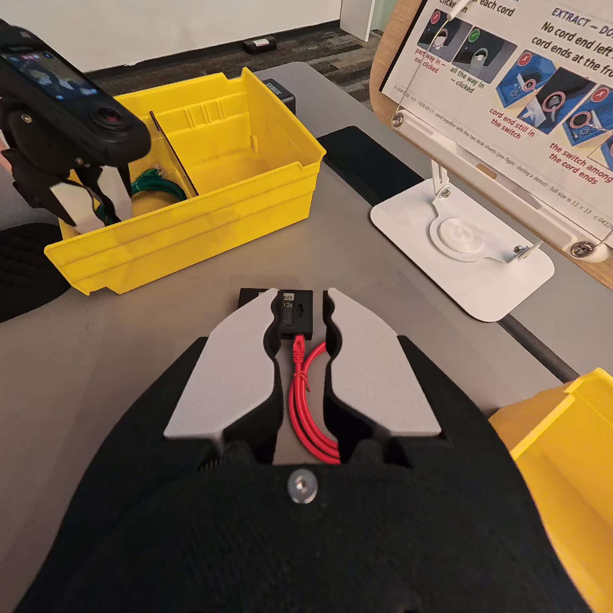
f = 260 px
Tell me: the point at [62, 408] or the point at [11, 67], which is nearer the camera?
=> The point at [11, 67].
Which one's nearer, the point at [545, 185] or the point at [204, 28]?
=> The point at [545, 185].
what's the real distance the point at [223, 207] to the point at [11, 67]
=> 0.157 m.
